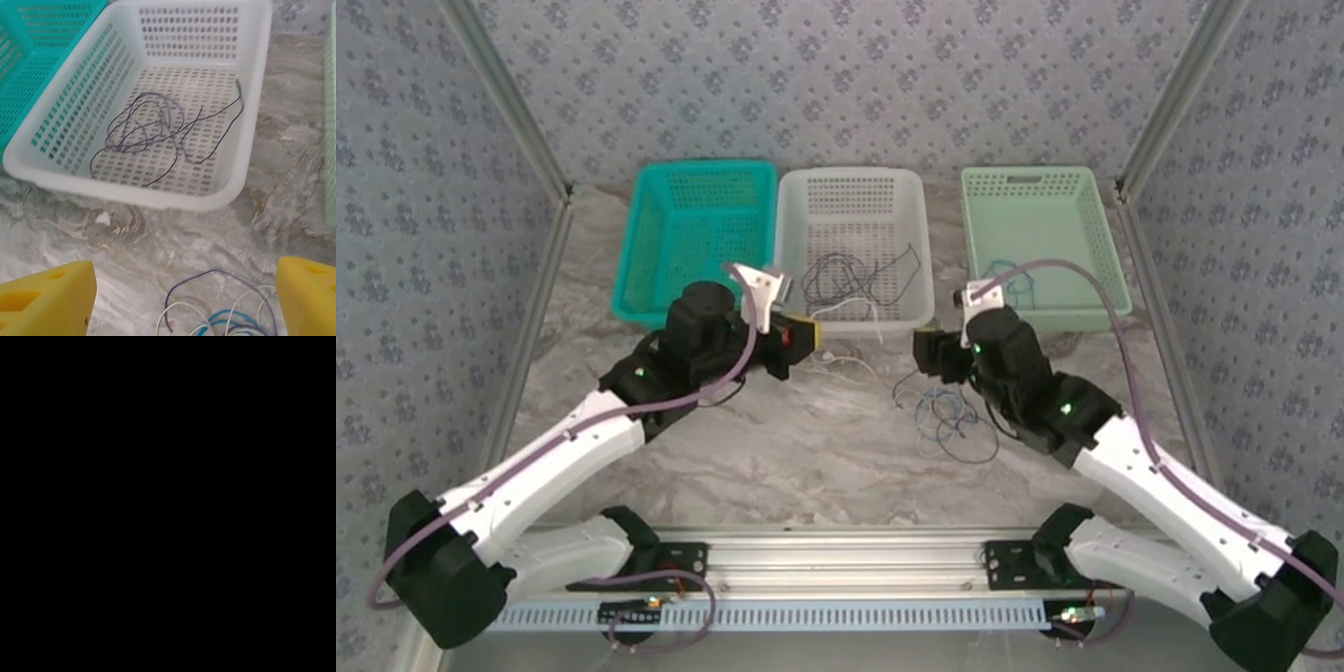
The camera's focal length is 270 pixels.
What is the distance between the camera and the surface at (302, 157)?
a) 351 millimeters
b) 748 millimeters
a) 351 millimeters

Between the surface at (98, 89) and the surface at (19, 157), what's the distance?
a) 50 millimeters
b) 92 millimeters
c) 168 millimeters
d) 308 millimeters
c) 168 millimeters

Now determine: the surface at (46, 324) or the surface at (177, 44), which is farther from the camera?
a) the surface at (177, 44)
b) the surface at (46, 324)
a) the surface at (177, 44)

